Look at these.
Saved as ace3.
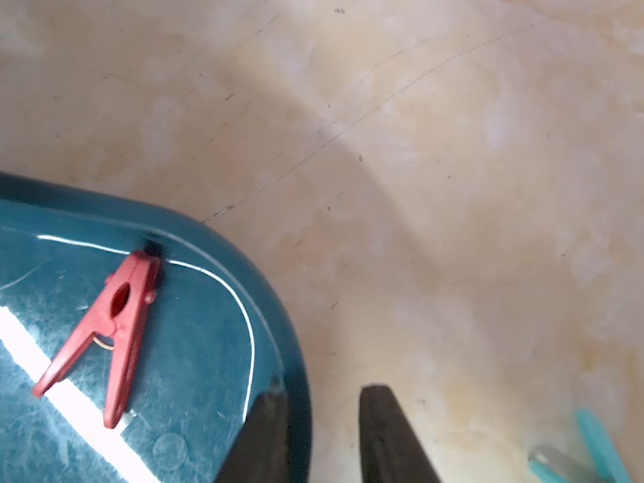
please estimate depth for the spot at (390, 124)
16.9 centimeters.
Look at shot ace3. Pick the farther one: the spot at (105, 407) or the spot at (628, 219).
The spot at (628, 219).
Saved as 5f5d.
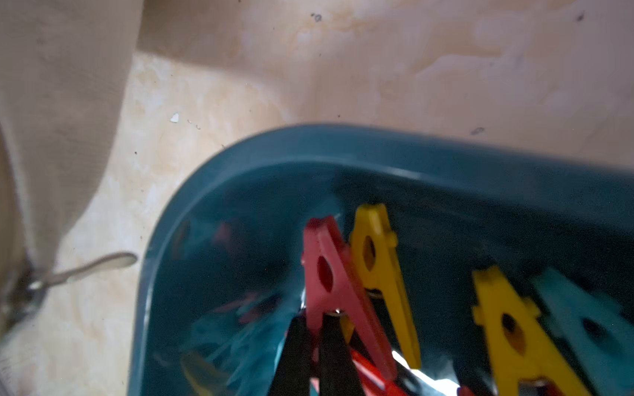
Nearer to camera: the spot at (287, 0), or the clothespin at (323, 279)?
The clothespin at (323, 279).
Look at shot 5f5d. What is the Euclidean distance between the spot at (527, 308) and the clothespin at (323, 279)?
5.8 centimeters.
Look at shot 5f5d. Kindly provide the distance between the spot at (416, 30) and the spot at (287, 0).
5.9 centimeters.
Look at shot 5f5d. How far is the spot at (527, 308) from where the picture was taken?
7.2 centimeters.
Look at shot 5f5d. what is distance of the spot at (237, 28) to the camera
12.3 centimeters.
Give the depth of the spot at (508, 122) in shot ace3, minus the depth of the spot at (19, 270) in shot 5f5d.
12.5 centimeters.
